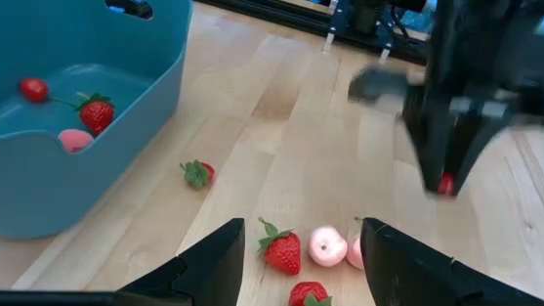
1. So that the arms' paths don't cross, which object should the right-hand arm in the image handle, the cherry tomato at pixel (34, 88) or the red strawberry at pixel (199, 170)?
the red strawberry
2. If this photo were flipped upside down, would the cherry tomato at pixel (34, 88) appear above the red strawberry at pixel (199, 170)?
no
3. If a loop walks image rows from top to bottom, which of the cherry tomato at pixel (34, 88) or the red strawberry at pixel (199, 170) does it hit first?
the cherry tomato
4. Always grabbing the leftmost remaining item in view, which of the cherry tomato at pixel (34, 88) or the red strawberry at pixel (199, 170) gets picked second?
the red strawberry
